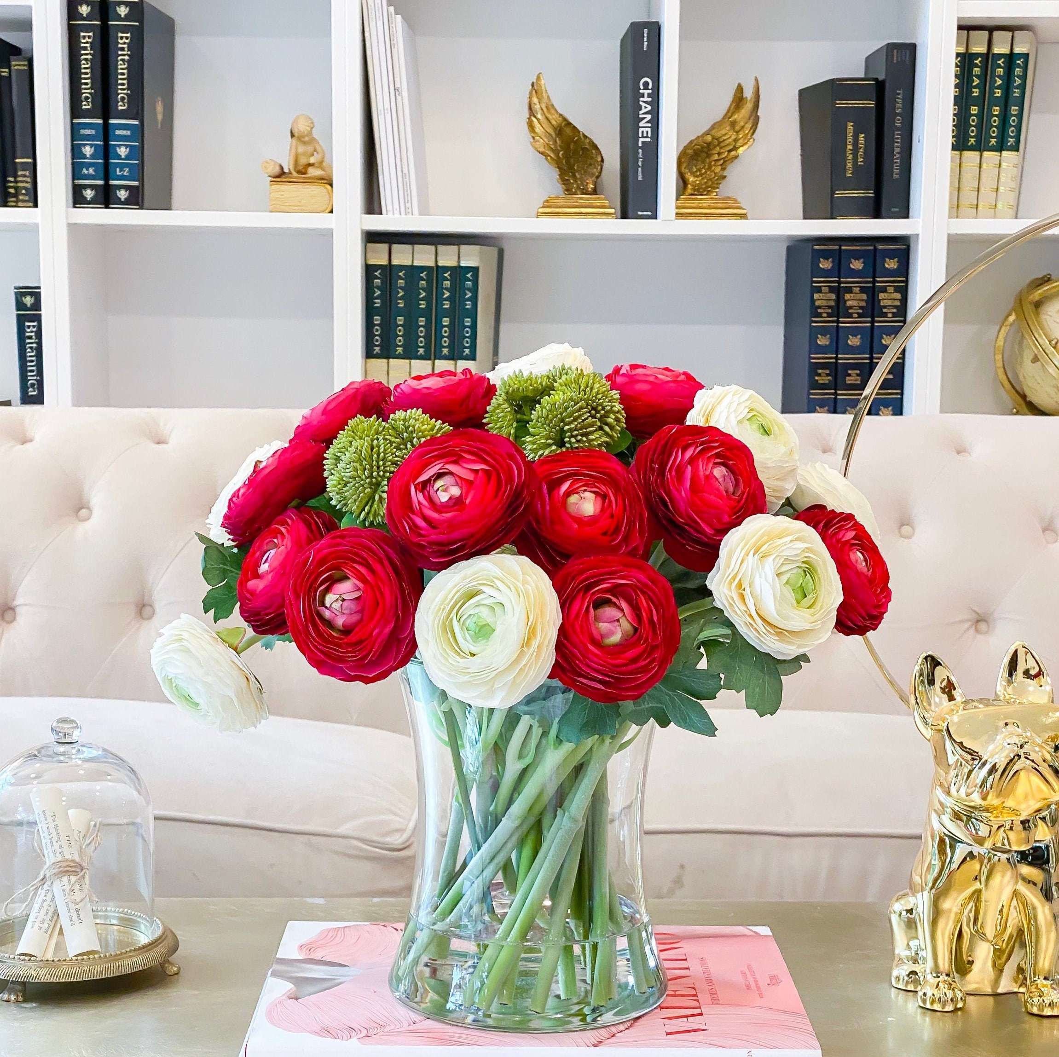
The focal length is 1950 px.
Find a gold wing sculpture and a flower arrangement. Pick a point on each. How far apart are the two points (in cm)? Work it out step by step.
Gold wing sculpture: pixel (562, 143), depth ≈ 271.4 cm
Flower arrangement: pixel (534, 615), depth ≈ 116.7 cm
Offset across the image ≈ 59.0 cm
Depth offset = 271.4 − 116.7 = 154.7 cm
Straight-line distance = √(offset across the image² + depth offset²) = √(59.0² + 154.7²) = 165.6 cm
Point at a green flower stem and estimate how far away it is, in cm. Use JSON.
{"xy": [557, 929], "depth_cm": 126.5}
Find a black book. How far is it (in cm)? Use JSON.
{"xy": [641, 122], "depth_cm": 263.0}
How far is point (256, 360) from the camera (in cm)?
286.6
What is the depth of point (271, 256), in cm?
285.2
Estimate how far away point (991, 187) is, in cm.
264.9
